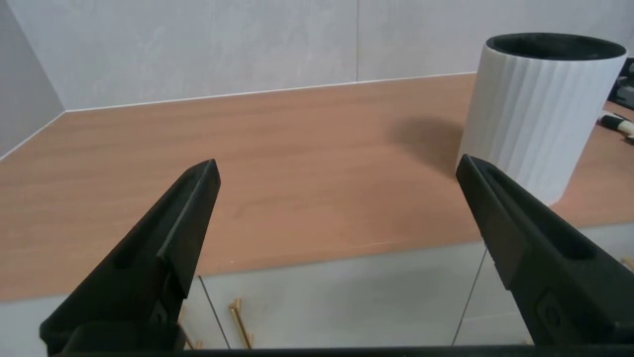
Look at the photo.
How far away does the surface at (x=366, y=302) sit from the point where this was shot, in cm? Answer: The surface at (x=366, y=302) sits about 49.4 cm away.
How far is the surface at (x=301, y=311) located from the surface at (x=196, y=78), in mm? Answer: Estimated: 649 mm.
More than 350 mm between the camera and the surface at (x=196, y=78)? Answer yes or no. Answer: Yes
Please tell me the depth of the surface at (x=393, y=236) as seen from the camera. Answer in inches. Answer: Roughly 16.4 in.
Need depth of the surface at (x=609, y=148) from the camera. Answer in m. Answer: Estimated at 0.573 m.
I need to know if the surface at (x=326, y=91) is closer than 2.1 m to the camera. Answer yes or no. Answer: Yes
